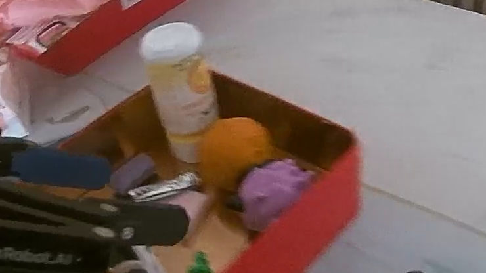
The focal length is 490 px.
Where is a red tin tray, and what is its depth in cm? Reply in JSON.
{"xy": [289, 243], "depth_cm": 28.3}
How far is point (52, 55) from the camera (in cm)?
53.3
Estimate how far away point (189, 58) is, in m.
0.329
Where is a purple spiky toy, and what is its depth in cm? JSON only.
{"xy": [272, 188], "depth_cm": 29.9}
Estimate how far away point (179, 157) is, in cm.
39.2
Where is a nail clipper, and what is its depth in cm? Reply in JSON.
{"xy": [164, 186], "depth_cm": 35.7}
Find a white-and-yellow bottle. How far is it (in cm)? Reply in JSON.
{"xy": [181, 90], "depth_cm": 34.1}
